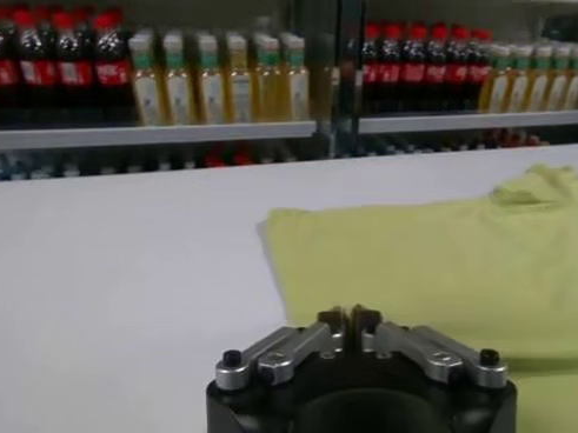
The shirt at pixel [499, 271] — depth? 12.2 in
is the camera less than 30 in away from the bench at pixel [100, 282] yes
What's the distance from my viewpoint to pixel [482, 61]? 42.7 in
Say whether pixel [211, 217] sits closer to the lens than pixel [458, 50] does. yes
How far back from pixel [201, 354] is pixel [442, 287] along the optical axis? 2.1 in
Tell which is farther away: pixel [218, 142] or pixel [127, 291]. pixel [218, 142]
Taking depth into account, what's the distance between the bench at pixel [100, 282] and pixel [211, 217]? 4.8 in
